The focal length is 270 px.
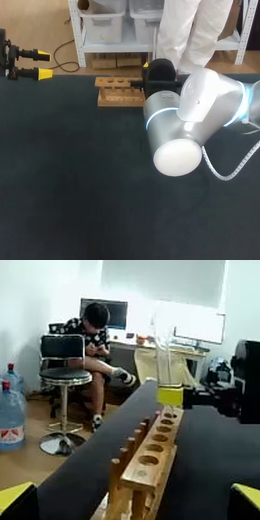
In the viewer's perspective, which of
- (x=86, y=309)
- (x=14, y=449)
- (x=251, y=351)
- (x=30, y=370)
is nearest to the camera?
(x=251, y=351)

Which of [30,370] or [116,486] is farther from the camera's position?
[30,370]

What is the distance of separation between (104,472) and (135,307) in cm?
284.9

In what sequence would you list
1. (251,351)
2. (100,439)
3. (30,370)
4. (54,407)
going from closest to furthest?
(251,351)
(100,439)
(54,407)
(30,370)

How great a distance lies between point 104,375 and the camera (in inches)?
88.02

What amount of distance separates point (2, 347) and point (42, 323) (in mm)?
641

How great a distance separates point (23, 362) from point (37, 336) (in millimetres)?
335

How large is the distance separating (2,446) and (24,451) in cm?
17.2

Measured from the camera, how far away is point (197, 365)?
2.43 metres

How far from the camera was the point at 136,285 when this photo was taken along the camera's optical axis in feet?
9.72

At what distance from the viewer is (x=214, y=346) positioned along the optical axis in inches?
112.93

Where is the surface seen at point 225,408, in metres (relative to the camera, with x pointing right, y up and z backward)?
(0.130, -0.025, -0.347)

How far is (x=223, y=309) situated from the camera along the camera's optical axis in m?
2.75

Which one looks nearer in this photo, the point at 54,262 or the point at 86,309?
the point at 86,309

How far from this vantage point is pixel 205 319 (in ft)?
9.20

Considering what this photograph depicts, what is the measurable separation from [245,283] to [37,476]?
9.093 ft

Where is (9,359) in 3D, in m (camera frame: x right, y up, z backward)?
(-1.189, 0.305, -2.426)

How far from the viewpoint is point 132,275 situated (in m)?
2.95

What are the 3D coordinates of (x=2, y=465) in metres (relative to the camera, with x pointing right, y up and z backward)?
(-0.843, -0.493, -1.558)

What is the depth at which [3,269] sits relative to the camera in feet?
6.58

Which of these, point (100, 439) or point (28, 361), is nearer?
point (100, 439)

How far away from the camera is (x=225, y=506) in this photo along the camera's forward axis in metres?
0.33

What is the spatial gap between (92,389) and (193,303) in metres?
1.54
